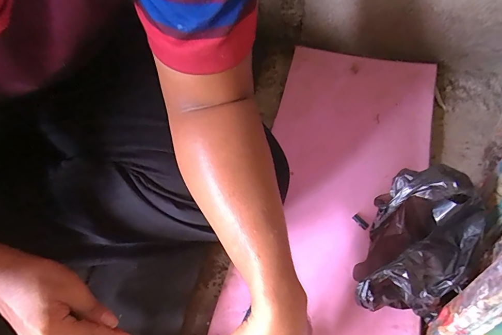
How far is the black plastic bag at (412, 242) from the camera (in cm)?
40.4
